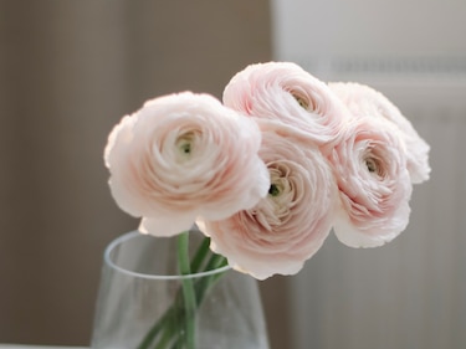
what is distance between the pink ranunculus flower at (184,163) and the green stem at (168,329)
Use cm.
=> roughly 17.2 centimetres
what is distance between the spot at pixel (251,201) and the bouquet of pink flowers at (259,185)
Use cm.
=> roughly 0.9 centimetres
what is distance between the spot at pixel (262,124) and the spot at pixel (281,213)
Use cm.
=> roughly 4.4 centimetres
What is the depth value of the green stem at (168,329)? Use cm.
=> Estimated at 95.3 centimetres.
How far does the camera sit from the spot at pixel (332,209)? Use cm.
=> I'd say 83.4 centimetres.
Guess how far the pink ranunculus flower at (184,163) is from the lens. Use cm.
=> About 80.3 centimetres from the camera.
I'd like the distance from the camera to the bouquet of pink flowers at (259,185). Use cm.
=> About 80.5 centimetres from the camera.
